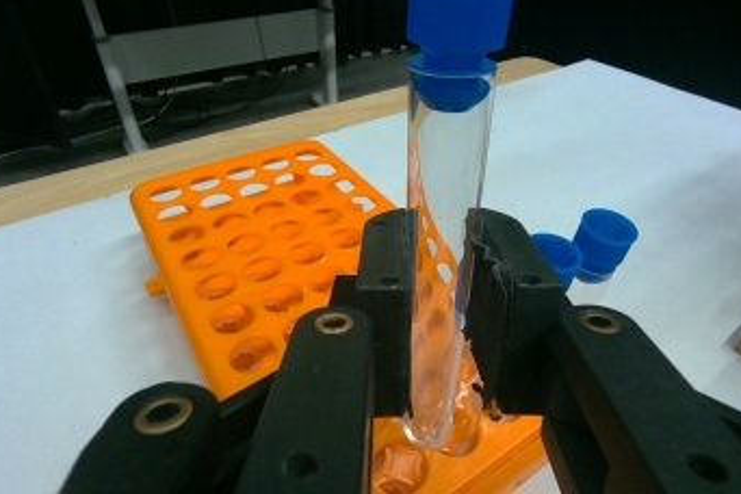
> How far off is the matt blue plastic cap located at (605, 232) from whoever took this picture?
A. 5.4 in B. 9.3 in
A
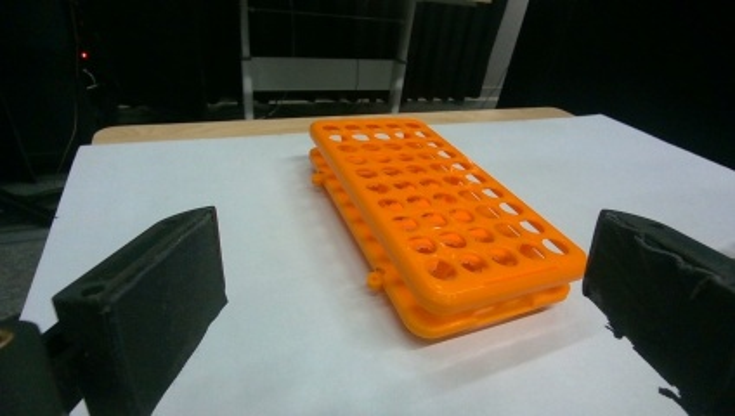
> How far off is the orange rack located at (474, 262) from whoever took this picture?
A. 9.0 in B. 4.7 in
A
